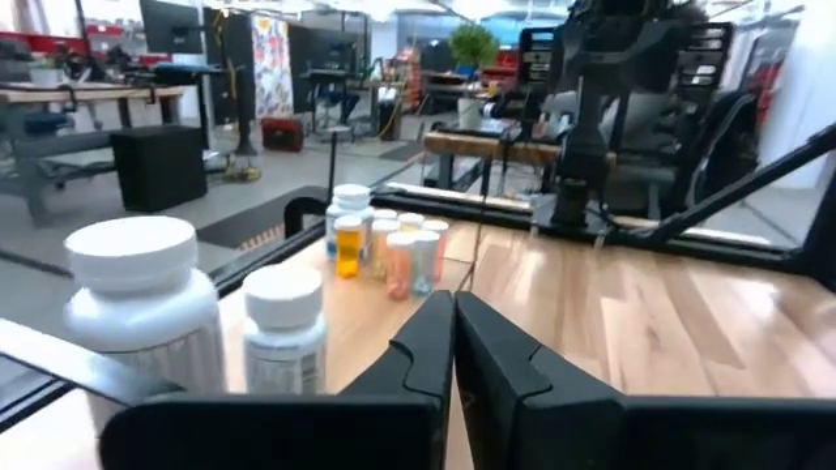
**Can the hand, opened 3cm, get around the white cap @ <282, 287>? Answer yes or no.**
No.

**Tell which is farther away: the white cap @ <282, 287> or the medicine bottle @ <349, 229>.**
I'd go with the medicine bottle.

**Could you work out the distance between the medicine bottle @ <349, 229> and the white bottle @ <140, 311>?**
They're about 24.8cm apart.

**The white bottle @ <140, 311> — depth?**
It's 20.7cm away.

